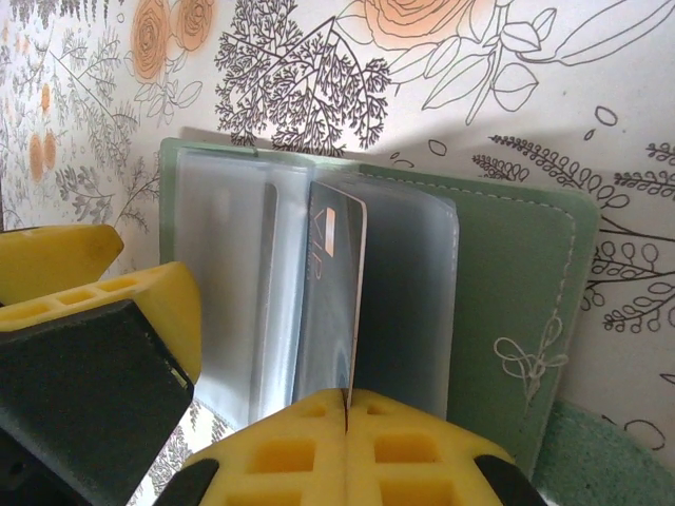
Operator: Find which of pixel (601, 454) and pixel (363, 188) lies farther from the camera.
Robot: pixel (363, 188)
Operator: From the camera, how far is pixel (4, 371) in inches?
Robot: approximately 3 inches
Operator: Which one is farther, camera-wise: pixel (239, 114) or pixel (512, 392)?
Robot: pixel (239, 114)
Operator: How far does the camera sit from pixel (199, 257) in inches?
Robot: approximately 7 inches
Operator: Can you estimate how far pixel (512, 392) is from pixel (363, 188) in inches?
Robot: approximately 2 inches
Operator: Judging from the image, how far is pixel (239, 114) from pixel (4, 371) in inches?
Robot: approximately 4 inches
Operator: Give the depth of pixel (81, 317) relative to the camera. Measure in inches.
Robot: approximately 4 inches
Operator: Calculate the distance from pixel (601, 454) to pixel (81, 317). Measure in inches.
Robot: approximately 5 inches
